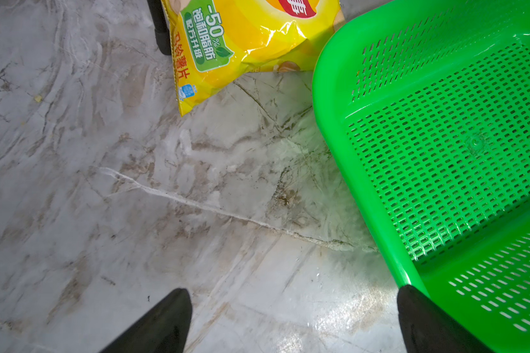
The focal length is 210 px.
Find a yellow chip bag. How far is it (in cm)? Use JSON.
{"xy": [247, 24], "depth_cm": 18.5}
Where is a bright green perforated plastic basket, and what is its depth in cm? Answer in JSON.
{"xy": [459, 81], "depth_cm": 26.3}
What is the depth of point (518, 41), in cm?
27.2
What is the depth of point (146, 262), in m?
0.225
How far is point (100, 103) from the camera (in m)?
0.249
